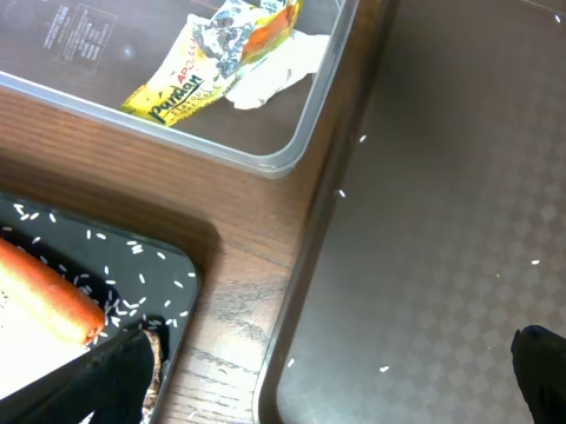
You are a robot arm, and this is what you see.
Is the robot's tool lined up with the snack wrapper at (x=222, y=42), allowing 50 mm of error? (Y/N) N
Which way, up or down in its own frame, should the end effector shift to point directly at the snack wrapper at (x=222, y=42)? Up
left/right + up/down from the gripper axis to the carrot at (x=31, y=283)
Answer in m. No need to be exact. 0.20 m left, 0.08 m down
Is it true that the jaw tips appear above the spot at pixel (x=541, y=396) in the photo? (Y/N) Y
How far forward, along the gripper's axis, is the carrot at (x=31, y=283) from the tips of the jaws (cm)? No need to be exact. Roughly 13 cm
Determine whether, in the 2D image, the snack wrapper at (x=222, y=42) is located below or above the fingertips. Above
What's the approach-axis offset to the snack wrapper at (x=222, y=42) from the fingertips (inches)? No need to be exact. Roughly 8 in
